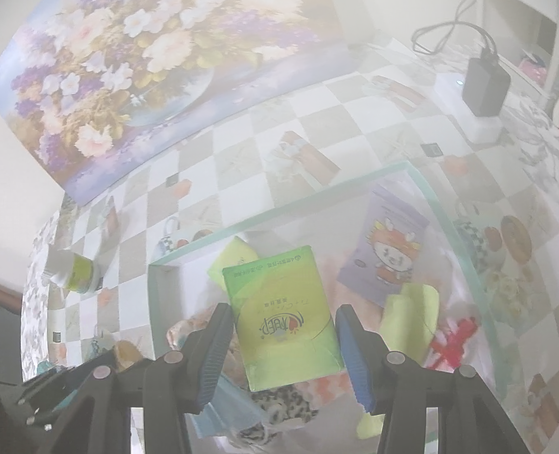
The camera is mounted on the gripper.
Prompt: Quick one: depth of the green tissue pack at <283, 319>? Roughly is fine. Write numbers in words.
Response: eleven centimetres

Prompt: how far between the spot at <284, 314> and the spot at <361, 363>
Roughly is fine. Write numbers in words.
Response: four centimetres

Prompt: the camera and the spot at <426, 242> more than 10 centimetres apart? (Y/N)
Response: Y

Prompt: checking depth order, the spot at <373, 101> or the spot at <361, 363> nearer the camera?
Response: the spot at <361, 363>

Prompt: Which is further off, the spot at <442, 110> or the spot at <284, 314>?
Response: the spot at <442, 110>

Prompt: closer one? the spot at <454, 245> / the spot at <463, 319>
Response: the spot at <463, 319>

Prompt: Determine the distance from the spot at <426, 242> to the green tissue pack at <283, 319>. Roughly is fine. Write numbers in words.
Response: sixteen centimetres

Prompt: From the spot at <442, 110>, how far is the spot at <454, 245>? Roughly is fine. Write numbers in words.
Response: twenty centimetres

